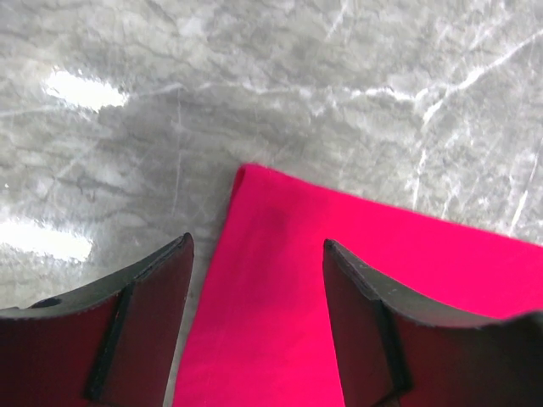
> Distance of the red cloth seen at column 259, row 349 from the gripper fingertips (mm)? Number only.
108
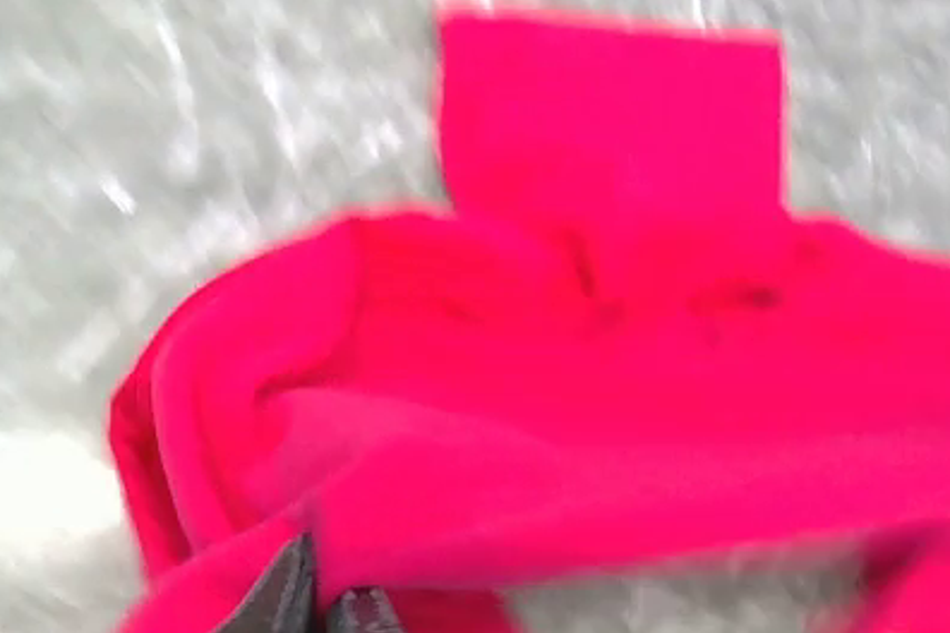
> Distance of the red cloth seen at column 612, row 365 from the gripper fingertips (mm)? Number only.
230
